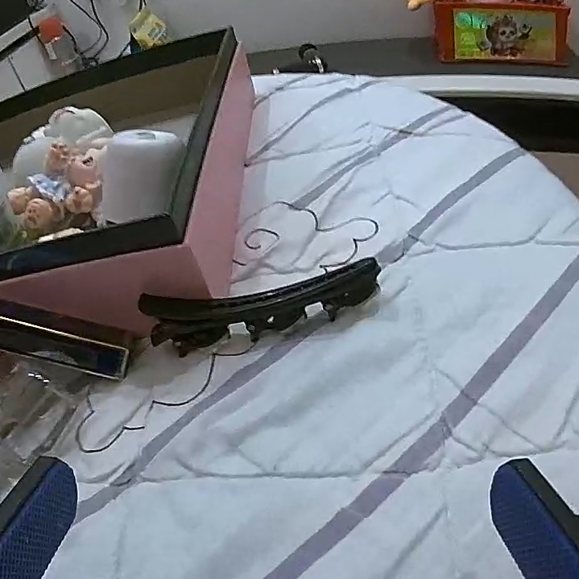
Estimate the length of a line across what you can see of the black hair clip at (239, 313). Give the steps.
Actual size ≈ 8.8 cm
Endpoints: (153, 327), (376, 291)
Size in the image = √((376 − 153)² + (327 − 291)²) = 226 px
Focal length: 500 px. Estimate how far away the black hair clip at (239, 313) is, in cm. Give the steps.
Distance = focal length × actual size ÷ size in the image = 500 × 8.8 ÷ 226 = 19.5 cm
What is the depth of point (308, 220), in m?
0.234
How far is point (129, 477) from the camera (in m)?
0.167
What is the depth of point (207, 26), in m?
1.229
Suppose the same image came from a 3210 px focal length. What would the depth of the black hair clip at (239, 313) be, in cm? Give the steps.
Distance = focal length × actual size ÷ size in the image = 3210 × 8.8 ÷ 226 = 125.0 cm
